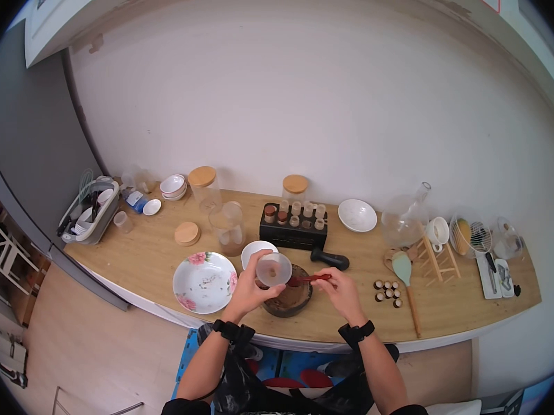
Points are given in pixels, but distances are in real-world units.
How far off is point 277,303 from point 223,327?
178 mm

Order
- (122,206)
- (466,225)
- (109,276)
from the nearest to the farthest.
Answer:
(109,276), (466,225), (122,206)

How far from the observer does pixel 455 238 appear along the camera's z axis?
0.667 metres

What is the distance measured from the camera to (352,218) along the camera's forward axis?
0.762 metres

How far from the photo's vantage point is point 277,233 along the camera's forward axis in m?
0.656

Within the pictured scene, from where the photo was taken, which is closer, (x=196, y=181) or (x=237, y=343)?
(x=237, y=343)

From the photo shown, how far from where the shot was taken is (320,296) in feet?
1.820

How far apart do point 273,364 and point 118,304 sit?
1.162m

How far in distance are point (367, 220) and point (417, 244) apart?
230 millimetres

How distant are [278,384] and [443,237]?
776 millimetres

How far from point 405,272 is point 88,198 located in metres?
1.389

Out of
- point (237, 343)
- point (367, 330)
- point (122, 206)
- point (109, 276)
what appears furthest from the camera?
point (122, 206)

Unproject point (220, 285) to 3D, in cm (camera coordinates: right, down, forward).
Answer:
(-16.9, 23.5, 59.6)

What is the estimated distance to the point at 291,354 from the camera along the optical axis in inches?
36.58

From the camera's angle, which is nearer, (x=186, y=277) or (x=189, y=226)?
(x=186, y=277)

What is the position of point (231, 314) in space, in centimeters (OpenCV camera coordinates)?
(-8.9, 20.7, 37.0)

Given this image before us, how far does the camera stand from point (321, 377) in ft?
2.062

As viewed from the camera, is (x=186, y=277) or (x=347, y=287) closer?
(x=347, y=287)

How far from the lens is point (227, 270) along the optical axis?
599 millimetres

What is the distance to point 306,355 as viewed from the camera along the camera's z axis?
2.977ft

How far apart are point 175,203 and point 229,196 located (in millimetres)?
239

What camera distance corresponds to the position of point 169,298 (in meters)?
0.539

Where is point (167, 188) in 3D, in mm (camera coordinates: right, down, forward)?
(-443, -76, 781)
